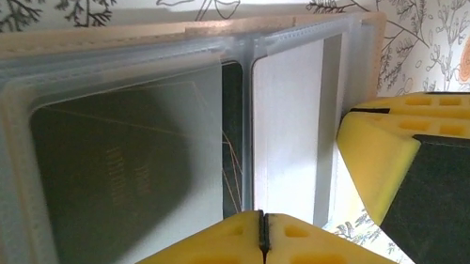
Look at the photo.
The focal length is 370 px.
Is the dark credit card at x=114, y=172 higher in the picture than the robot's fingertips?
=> Yes.
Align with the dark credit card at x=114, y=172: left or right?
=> Left.
